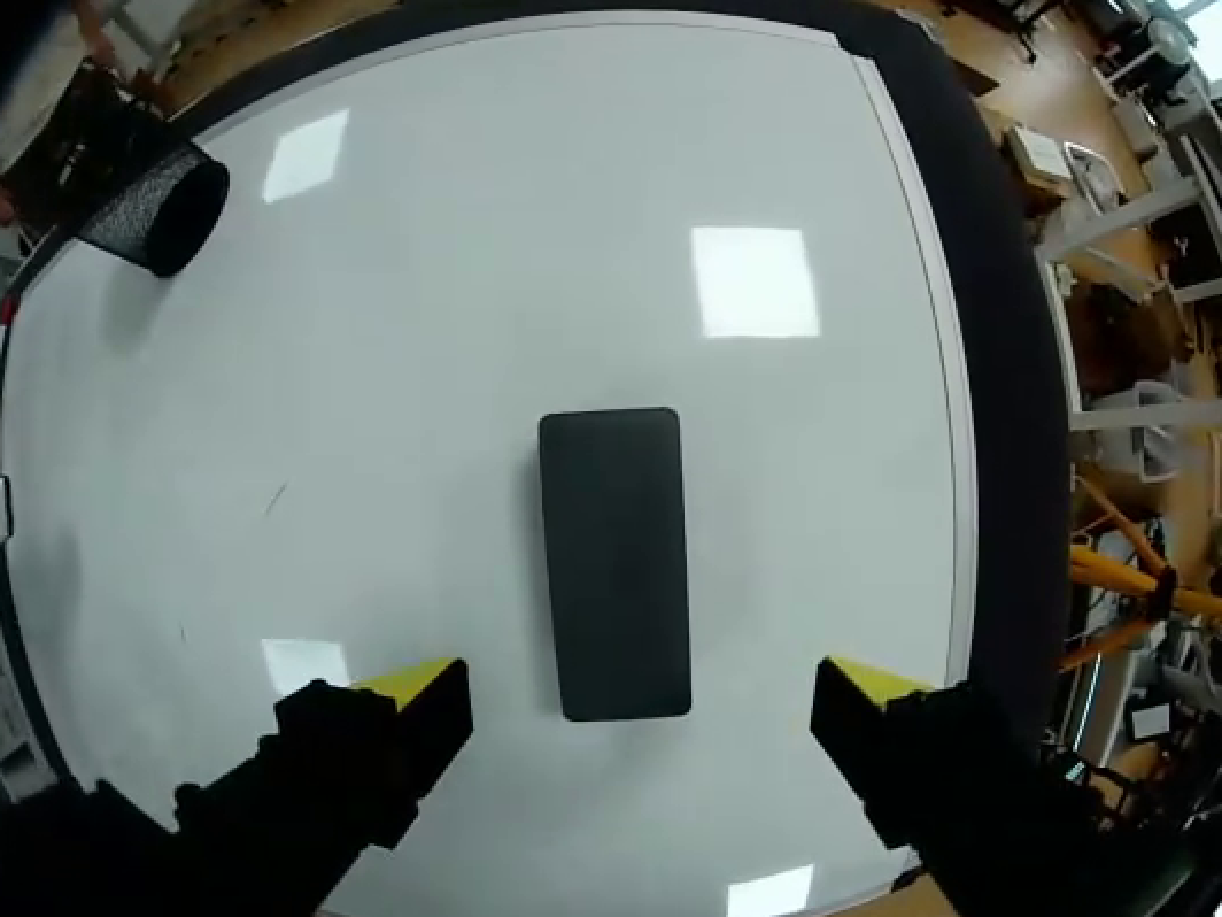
distance camera to the eraser at pixel (616, 564): 16 centimeters.
the eraser at pixel (616, 564) aperture needed: 5 centimeters.
